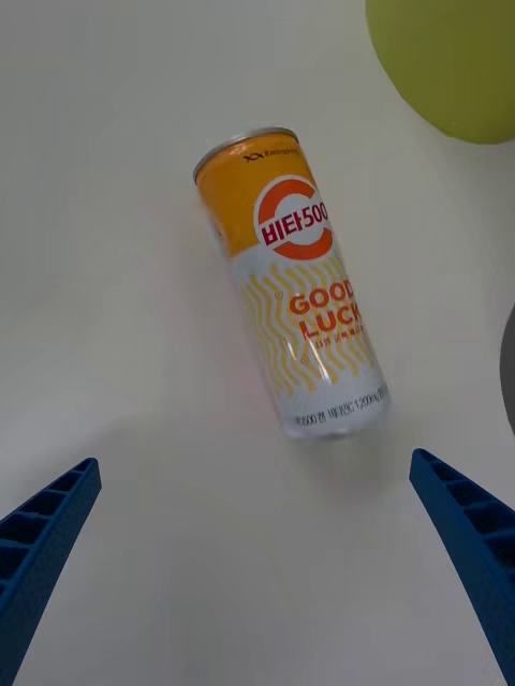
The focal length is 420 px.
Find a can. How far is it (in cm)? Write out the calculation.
Pixel: (313, 348)
Edges: (240, 136), (344, 433)
Span in the image = sqrt((344 - 240)**2 + (433 - 136)**2) = 315 px
Actual span ~ 12.9 cm
Depth = focal length * actual span / span in the image = 420 * 12.9 / 315 = 17.2 cm
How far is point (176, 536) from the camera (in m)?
0.192
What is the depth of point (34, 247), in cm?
18.6
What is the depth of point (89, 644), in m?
0.176
